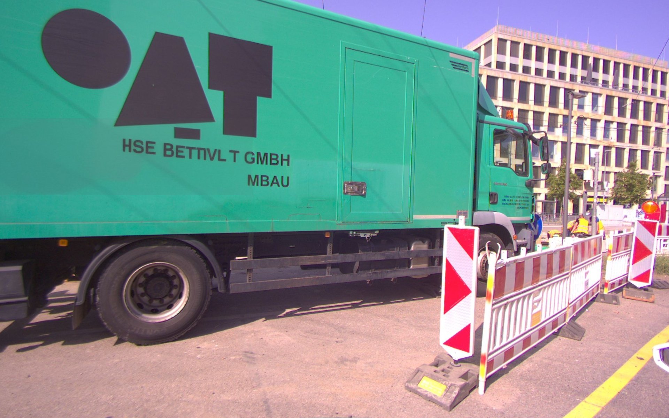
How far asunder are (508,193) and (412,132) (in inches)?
90.6

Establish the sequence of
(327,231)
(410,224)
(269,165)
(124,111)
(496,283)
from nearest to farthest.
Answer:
(496,283), (124,111), (269,165), (327,231), (410,224)

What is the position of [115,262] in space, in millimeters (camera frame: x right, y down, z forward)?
(-2097, 464, 3243)

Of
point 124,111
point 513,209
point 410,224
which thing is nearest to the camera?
point 124,111

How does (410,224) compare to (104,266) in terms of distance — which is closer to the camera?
(104,266)

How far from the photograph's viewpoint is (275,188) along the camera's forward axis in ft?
12.6

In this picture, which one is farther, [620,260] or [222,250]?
[620,260]

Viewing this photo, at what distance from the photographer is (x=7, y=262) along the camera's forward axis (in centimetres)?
339

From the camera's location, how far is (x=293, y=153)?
12.7ft

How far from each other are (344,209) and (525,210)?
3.69 metres

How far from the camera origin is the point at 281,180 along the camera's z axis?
385 cm

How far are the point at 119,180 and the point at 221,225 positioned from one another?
3.28 feet

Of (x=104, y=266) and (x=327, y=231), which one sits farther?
(x=327, y=231)

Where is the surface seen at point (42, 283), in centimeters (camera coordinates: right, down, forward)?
(-306, 72, 356)

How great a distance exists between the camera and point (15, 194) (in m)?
2.85

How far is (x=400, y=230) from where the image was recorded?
461 cm

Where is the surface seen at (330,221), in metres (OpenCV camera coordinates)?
(-0.08, 0.11, 4.16)

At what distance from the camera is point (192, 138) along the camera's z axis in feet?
11.3

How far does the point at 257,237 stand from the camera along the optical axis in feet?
12.5

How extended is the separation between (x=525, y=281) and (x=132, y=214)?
12.2 ft

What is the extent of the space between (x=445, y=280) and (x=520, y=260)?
12.7 feet

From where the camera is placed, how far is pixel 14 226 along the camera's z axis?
2.86 m

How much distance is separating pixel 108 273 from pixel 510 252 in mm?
5626
